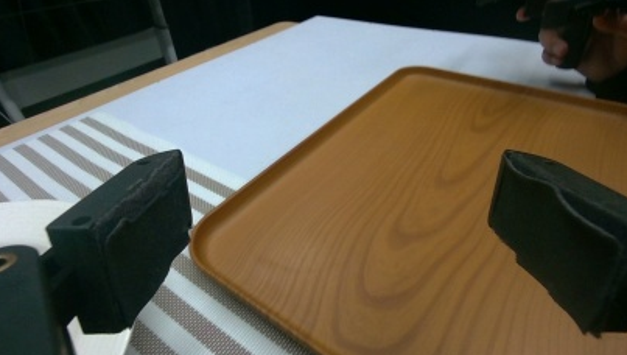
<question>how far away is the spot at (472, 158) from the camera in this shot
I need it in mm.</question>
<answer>Roughly 302 millimeters.</answer>
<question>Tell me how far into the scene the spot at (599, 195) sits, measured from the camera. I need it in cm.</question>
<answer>I'd say 6.6 centimeters.</answer>
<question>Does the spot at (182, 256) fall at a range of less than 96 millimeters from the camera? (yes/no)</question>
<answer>no</answer>
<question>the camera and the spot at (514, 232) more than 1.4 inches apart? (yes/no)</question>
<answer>yes</answer>
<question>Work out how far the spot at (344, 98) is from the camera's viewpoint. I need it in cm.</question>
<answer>Depth: 41.3 centimeters.</answer>
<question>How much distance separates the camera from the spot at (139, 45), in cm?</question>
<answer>167.6 centimeters, roughly.</answer>
